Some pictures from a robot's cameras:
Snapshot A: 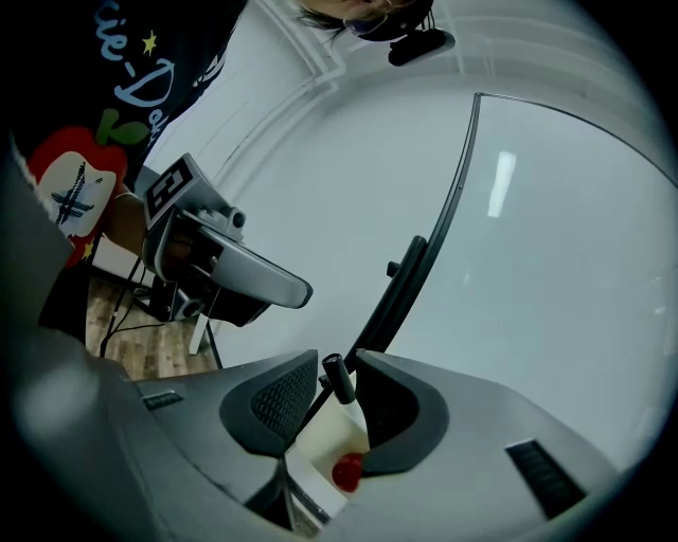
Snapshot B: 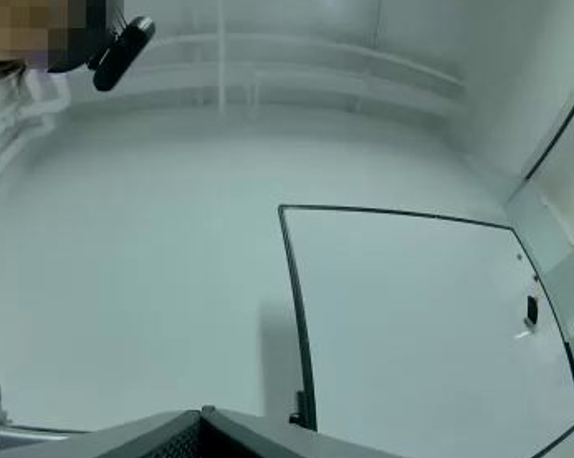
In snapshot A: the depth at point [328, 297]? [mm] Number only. 637
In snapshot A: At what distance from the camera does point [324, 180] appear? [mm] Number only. 927
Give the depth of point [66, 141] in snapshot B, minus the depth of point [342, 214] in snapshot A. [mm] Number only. 755
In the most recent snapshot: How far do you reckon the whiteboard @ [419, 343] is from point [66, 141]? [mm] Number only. 2461
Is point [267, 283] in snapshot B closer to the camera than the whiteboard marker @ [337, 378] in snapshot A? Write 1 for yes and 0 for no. 0
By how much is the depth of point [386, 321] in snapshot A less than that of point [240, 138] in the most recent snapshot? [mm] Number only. 1579
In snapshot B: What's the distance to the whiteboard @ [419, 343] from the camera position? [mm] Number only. 618
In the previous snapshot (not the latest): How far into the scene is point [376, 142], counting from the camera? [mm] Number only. 826
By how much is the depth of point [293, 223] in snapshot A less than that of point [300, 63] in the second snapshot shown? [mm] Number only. 1131
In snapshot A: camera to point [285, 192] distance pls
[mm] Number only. 1127
